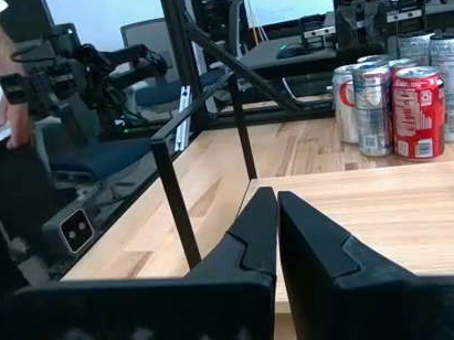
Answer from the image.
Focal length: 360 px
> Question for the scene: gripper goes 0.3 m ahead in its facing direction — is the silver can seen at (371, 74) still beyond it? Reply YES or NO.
YES
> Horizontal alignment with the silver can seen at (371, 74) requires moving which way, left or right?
Right
